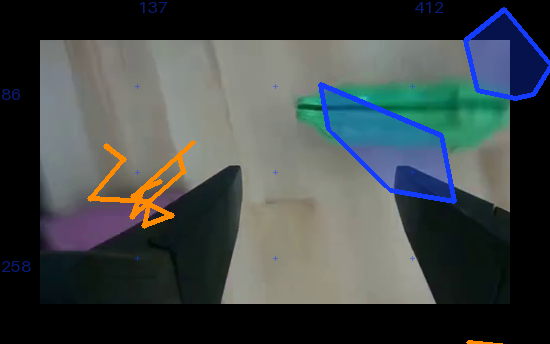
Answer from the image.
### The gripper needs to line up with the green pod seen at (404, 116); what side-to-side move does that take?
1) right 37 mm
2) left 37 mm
1) right 37 mm

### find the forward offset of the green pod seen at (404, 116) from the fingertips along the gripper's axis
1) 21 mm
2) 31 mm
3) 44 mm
3) 44 mm

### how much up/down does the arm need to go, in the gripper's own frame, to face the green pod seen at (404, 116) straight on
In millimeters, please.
Up 8 mm

